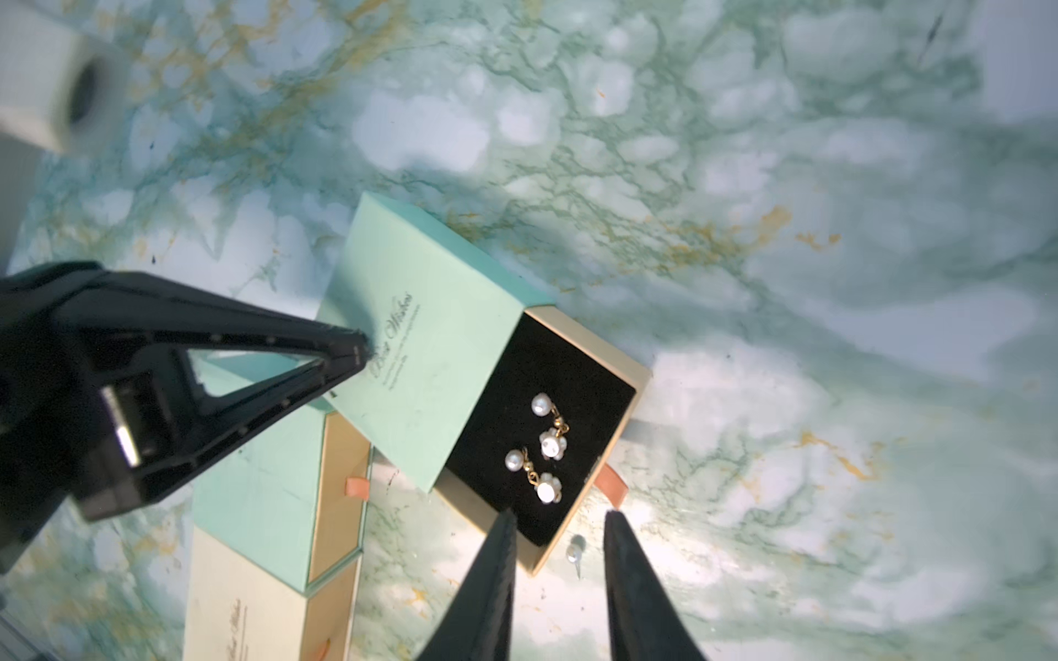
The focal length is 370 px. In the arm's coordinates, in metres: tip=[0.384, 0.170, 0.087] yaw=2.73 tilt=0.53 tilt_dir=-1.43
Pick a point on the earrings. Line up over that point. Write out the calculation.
Earrings: at (554, 445)
Where the gripper would land: (588, 464)
Gap right in the picture ≈ -0.015 m
Gap up in the picture ≈ 0.004 m
Picture right, in the arm's axes = (cos(yaw), sin(yaw)) = (cos(2.73), sin(2.73)) = (-0.916, 0.400)
Picture up, in the arm's axes = (-sin(yaw), cos(yaw)) = (-0.400, -0.916)
Move = gap right · picture right + gap up · picture up = -0.015 · (-0.916, 0.400) + 0.004 · (-0.400, -0.916) = (0.012, -0.010) m
Goal = tip + move = (0.384, 0.170) + (0.012, -0.010) = (0.396, 0.160) m
Distance to move = √(0.012² + (-0.010)²) = 0.016 m
Lined up to begin with (within 0.02 m)? 0.016 < 0.02, so yes
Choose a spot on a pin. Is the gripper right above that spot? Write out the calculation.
Pin: at (573, 552)
Where the gripper would land: (588, 464)
Gap right in the picture ≈ -0.013 m
Gap up in the picture ≈ -0.050 m
Picture right, in the arm's axes = (cos(yaw), sin(yaw)) = (cos(2.73), sin(2.73)) = (-0.916, 0.400)
Picture up, in the arm's axes = (-sin(yaw), cos(yaw)) = (-0.400, -0.916)
Move = gap right · picture right + gap up · picture up = -0.013 · (-0.916, 0.400) + (-0.050) · (-0.400, -0.916) = (0.032, 0.041) m
Goal = tip + move = (0.384, 0.170) + (0.032, 0.041) = (0.416, 0.211) m
Distance to move = √(0.032² + 0.041²) = 0.052 m
Lined up (within 0.02 m)? 0.052 ≥ 0.02, so no
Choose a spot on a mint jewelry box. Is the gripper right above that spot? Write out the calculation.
Mint jewelry box: at (424, 343)
Where the gripper would land: (588, 464)
Gap right in the picture ≈ -0.069 m
Gap up in the picture ≈ 0.042 m
Picture right, in the arm's axes = (cos(yaw), sin(yaw)) = (cos(2.73), sin(2.73)) = (-0.916, 0.400)
Picture up, in the arm's axes = (-sin(yaw), cos(yaw)) = (-0.400, -0.916)
Move = gap right · picture right + gap up · picture up = -0.069 · (-0.916, 0.400) + 0.042 · (-0.400, -0.916) = (0.046, -0.066) m
Goal = tip + move = (0.384, 0.170) + (0.046, -0.066) = (0.430, 0.104) m
Distance to move = √(0.046² + (-0.066)²) = 0.080 m
Lined up (within 0.02 m)? 0.080 ≥ 0.02, so no
